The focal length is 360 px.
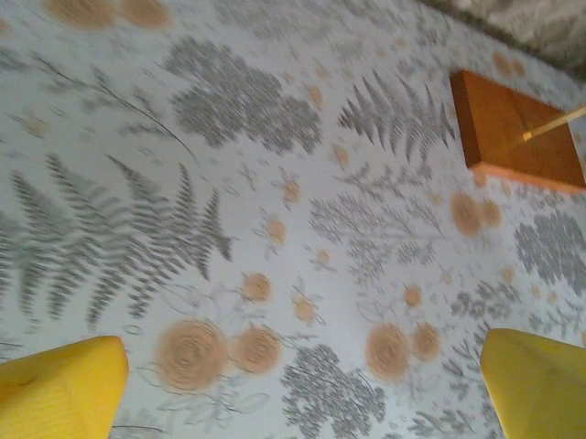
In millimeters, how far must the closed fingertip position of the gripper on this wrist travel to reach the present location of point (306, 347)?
158

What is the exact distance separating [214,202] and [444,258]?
0.709ft

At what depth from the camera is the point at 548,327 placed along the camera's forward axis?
1.224 ft

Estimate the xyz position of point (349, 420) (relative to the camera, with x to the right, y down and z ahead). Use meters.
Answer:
(0.036, 0.137, 0.242)

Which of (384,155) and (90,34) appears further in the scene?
(384,155)

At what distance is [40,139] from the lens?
20.3 cm

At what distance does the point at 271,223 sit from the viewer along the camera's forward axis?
25.6 centimetres

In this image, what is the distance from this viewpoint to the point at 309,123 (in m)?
0.298

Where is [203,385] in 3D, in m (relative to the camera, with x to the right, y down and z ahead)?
(-0.054, 0.097, 0.207)

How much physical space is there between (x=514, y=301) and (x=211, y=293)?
30.7 cm

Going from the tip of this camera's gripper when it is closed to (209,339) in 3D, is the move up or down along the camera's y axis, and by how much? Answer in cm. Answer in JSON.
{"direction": "down", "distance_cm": 3.8}

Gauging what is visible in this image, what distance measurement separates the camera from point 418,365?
28.2 cm

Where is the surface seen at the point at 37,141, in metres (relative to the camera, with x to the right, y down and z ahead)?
(-0.148, -0.045, 0.202)

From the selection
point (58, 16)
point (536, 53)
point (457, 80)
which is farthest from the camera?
point (536, 53)

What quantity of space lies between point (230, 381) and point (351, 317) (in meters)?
0.099

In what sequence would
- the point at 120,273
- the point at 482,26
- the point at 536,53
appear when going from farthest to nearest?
the point at 536,53 > the point at 482,26 > the point at 120,273

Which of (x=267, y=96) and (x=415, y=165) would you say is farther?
(x=415, y=165)

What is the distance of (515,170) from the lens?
1.295ft

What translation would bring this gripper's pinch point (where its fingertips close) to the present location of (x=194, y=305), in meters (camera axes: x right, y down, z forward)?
(-0.064, 0.017, 0.123)

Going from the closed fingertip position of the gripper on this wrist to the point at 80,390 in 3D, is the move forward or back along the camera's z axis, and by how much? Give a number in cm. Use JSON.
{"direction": "back", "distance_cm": 1.7}

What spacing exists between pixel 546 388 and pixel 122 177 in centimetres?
22.3

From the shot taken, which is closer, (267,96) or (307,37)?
(267,96)

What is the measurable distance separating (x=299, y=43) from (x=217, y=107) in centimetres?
11.3

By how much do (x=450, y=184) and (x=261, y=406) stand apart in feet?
0.903

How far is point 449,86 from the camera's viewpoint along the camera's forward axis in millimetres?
411

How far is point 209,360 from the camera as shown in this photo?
0.696ft

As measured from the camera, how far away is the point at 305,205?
0.898ft
